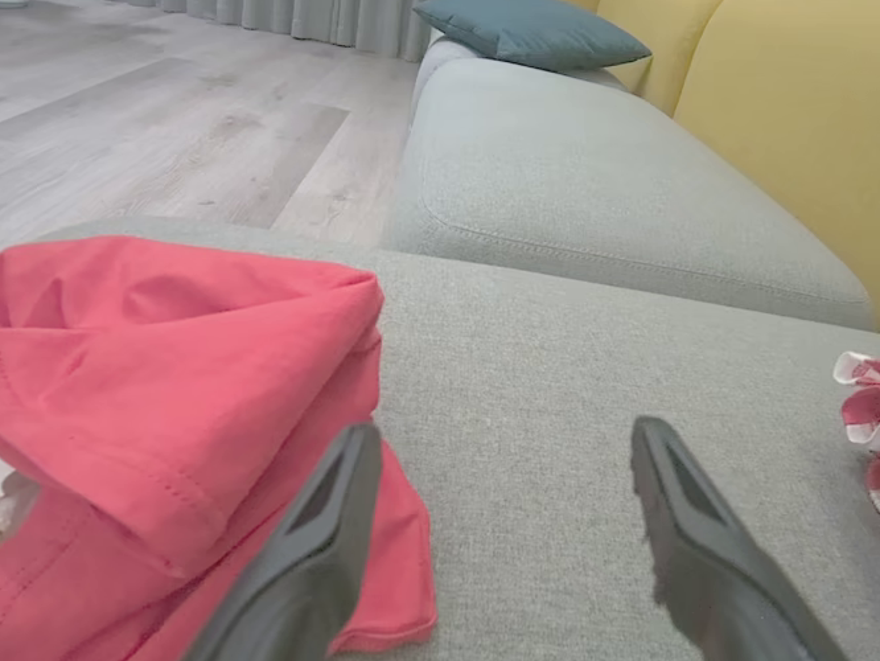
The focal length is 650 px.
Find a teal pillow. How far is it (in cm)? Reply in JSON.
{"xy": [529, 29], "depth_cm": 156.3}
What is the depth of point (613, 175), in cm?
78.3
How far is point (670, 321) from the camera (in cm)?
44.4
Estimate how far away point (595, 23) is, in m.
1.680
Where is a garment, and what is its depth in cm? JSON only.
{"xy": [159, 366], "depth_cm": 18.1}
